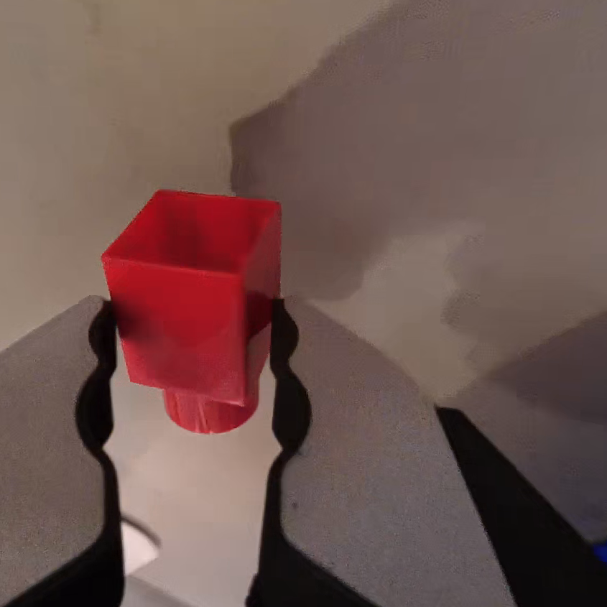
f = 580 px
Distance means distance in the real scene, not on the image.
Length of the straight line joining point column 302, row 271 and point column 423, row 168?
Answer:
0.048m
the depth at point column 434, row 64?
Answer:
0.139m
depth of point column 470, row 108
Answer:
0.144m
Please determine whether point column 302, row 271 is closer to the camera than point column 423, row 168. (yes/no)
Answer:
no
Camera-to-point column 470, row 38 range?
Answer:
0.135m
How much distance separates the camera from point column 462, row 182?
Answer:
0.156m
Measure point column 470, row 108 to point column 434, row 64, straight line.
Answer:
0.013m
